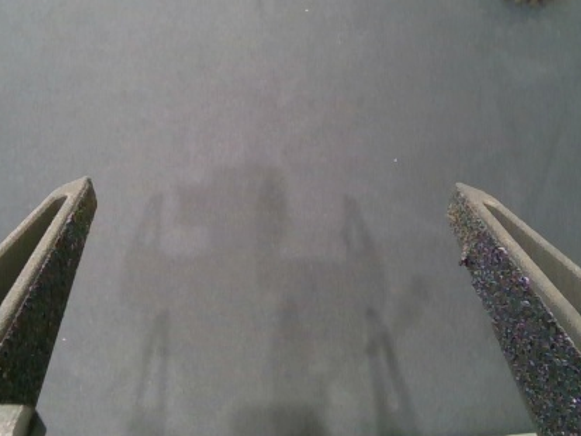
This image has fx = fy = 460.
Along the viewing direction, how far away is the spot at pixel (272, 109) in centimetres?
about 27.5cm
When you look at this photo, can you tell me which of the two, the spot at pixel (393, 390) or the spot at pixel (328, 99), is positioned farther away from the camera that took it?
the spot at pixel (328, 99)
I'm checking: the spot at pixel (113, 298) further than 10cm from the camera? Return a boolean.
true
